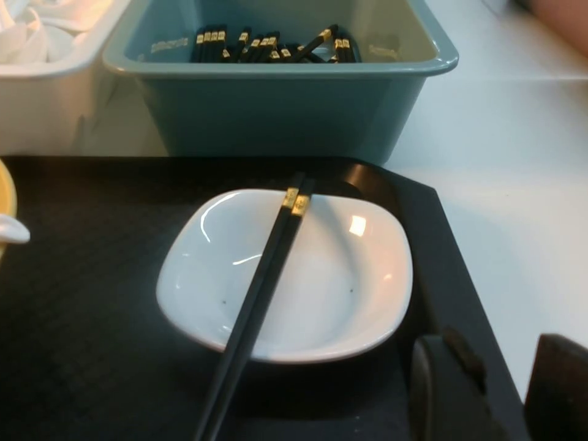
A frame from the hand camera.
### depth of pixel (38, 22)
17.4 inches

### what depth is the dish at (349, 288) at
11.9 inches

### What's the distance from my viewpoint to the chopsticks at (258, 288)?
10.4 inches

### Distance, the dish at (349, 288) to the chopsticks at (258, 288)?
2.4 inches

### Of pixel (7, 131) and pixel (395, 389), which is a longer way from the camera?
pixel (7, 131)

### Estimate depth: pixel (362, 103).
14.3 inches

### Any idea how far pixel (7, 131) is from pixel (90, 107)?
2.3 inches

